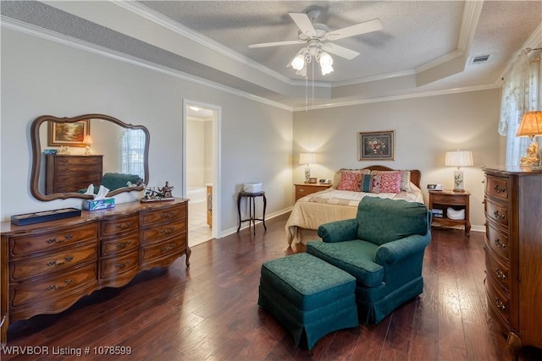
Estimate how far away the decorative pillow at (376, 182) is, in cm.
504.3
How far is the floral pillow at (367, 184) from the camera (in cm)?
508.8
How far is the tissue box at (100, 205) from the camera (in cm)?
281.1
